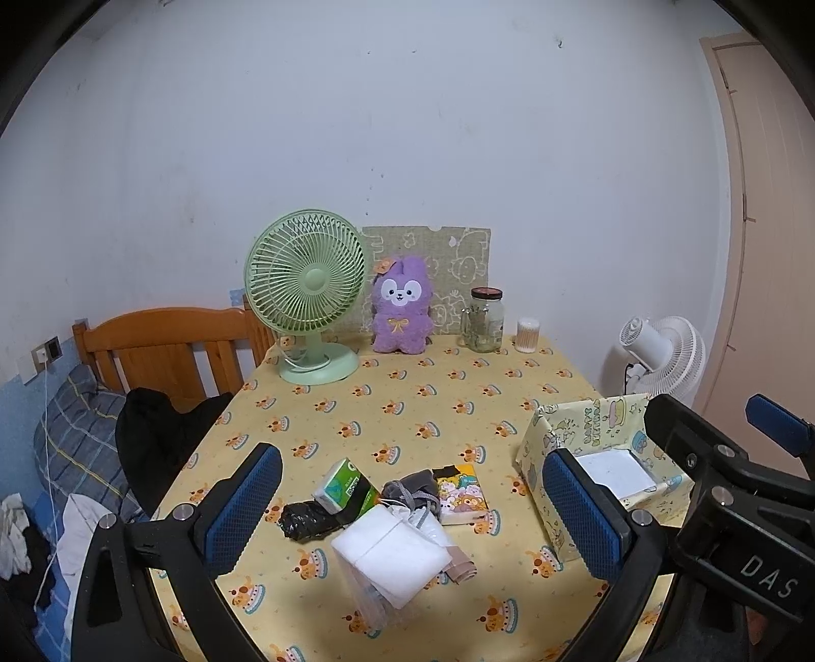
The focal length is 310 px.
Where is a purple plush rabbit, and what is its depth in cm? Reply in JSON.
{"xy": [403, 313], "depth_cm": 68.3}
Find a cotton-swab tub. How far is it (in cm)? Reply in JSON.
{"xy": [527, 336], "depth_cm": 70.3}
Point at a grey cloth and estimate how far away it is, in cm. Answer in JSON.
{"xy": [410, 492], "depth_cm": 29.9}
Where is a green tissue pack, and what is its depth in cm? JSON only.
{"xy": [343, 484], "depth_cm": 28.4}
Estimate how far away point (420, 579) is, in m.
0.214
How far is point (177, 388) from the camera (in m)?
0.804
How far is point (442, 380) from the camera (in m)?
0.597
